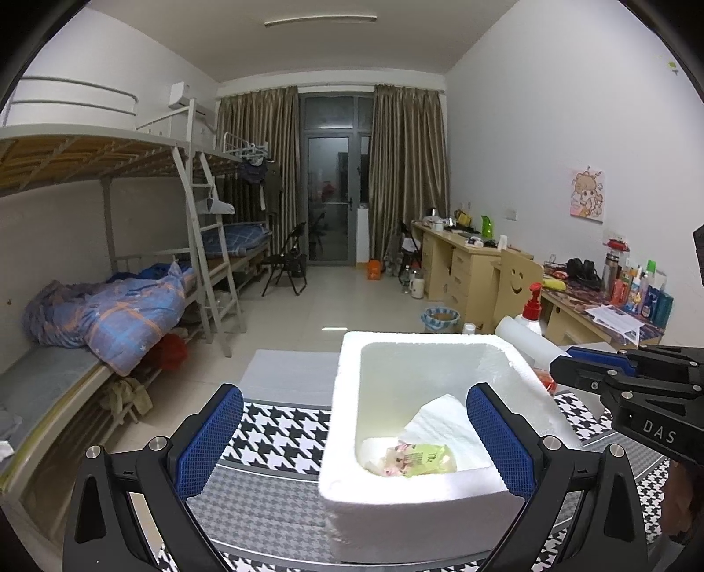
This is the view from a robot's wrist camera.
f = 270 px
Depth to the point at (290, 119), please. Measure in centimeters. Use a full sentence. From the viewpoint of this photo, the point at (290, 119) is 303 centimetres away.
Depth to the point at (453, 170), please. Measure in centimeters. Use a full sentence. From the viewpoint of this photo, the point at (453, 170) is 318 centimetres away.
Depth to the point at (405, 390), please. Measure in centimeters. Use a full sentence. From the viewpoint of this photo, the point at (405, 390) is 27 centimetres away.
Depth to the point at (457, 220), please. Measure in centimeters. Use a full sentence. From the viewpoint of this photo, the point at (457, 220) is 282 centimetres away.
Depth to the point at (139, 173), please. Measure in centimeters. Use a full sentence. From the viewpoint of this photo, the point at (139, 173) is 164 centimetres away.
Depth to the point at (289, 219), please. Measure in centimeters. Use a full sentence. From the viewpoint of this photo, the point at (289, 219) is 357 centimetres away.
